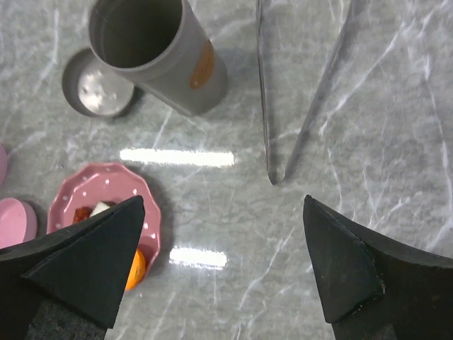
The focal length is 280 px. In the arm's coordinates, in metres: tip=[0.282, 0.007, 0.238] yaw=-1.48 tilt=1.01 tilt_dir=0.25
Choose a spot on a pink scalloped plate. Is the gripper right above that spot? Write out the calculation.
Pink scalloped plate: pixel (106, 182)
Spot straight below the gripper: (273, 201)
Gap right in the picture ≈ -0.251 m
Gap up in the picture ≈ 0.029 m
Picture right, in the arm's axes = (cos(yaw), sin(yaw)) = (cos(-1.48), sin(-1.48)) = (0.091, -0.996)
Picture up, in the arm's axes = (-sin(yaw), cos(yaw)) = (0.996, 0.091)
Move = gap right × picture right + gap up × picture up = -0.251 × (0.091, -0.996) + 0.029 × (0.996, 0.091) = (0.006, 0.253) m
New position = tip + move = (0.282, 0.007) + (0.006, 0.253) = (0.288, 0.260) m
Length of the move = √(0.006² + 0.253²) = 0.253 m
Lined up (within 0.02 m)? 0.253 ≥ 0.02, so no
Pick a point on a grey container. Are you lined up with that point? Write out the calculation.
Grey container: pixel (153, 42)
Spot straight below the gripper: (273, 201)
Gap right in the picture ≈ -0.140 m
Gap up in the picture ≈ 0.203 m
Picture right, in the arm's axes = (cos(yaw), sin(yaw)) = (cos(-1.48), sin(-1.48)) = (0.091, -0.996)
Picture up, in the arm's axes = (-sin(yaw), cos(yaw)) = (0.996, 0.091)
Move = gap right × picture right + gap up × picture up = -0.140 × (0.091, -0.996) + 0.203 × (0.996, 0.091) = (0.189, 0.158) m
New position = tip + move = (0.282, 0.007) + (0.189, 0.158) = (0.471, 0.165) m
Length of the move = √(0.189² + 0.158²) = 0.246 m
Lined up (within 0.02 m)? 0.246 ≥ 0.02, so no
